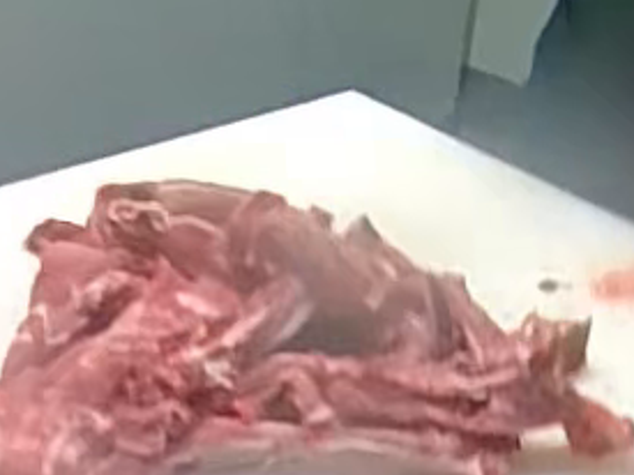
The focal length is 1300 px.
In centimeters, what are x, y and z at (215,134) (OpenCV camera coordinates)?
(-9.0, -9.1, 115.4)

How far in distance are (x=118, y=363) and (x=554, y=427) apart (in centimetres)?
26.6

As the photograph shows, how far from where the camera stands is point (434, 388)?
0.776 meters

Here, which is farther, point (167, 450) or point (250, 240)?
point (250, 240)

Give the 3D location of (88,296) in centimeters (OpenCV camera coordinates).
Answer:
(-14.4, 3.7, 82.5)

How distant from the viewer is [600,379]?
34.37 inches

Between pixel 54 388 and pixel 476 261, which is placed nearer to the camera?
pixel 54 388

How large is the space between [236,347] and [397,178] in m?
0.409

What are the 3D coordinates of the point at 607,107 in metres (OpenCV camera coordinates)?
(0.282, -0.126, 1.261)

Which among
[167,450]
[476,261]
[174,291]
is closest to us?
[167,450]

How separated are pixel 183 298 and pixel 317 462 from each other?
0.132m

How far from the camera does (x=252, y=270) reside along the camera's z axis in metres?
0.830

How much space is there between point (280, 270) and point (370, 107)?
0.409m

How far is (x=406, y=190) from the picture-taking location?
1145mm

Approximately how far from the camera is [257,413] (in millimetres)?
771

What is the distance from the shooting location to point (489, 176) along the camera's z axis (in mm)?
1123

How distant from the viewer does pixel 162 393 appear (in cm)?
73.5

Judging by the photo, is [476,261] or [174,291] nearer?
[174,291]

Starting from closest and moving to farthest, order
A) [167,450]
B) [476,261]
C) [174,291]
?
[167,450]
[174,291]
[476,261]

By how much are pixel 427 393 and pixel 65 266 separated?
0.254 meters

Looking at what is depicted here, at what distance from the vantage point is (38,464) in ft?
2.291

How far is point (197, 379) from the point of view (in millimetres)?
755

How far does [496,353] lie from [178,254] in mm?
213
